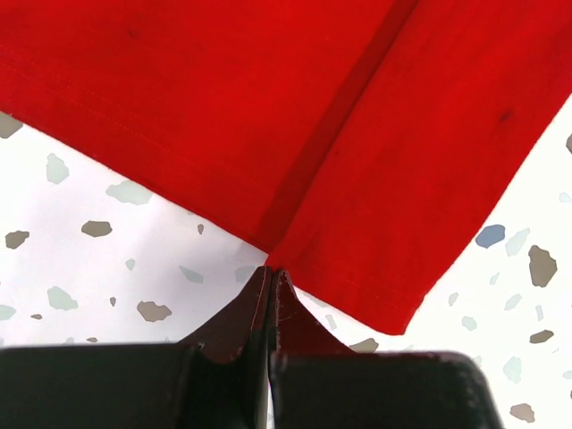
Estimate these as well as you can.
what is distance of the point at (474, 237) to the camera 0.178 metres
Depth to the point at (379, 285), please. 0.176 metres
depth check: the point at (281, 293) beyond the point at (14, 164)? no
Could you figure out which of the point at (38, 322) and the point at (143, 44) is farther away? the point at (38, 322)
